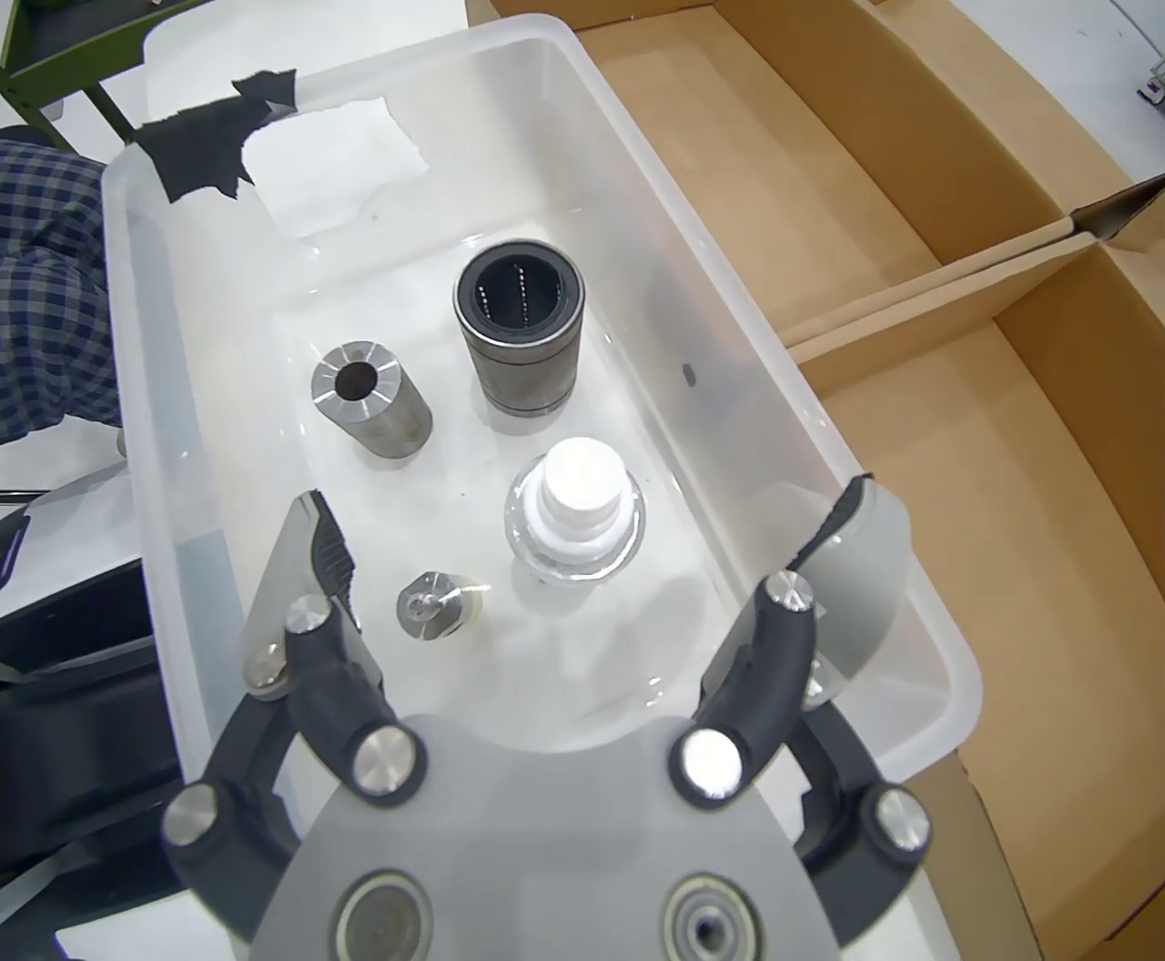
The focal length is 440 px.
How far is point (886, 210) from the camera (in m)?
0.266
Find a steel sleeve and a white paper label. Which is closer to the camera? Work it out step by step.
Steel sleeve: pixel (368, 396), depth: about 17.9 cm
White paper label: pixel (334, 180), depth: about 19.9 cm
Comparison: 17.9 < 19.9
Closer to the camera: steel sleeve
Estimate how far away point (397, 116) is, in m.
0.185
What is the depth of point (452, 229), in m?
0.252
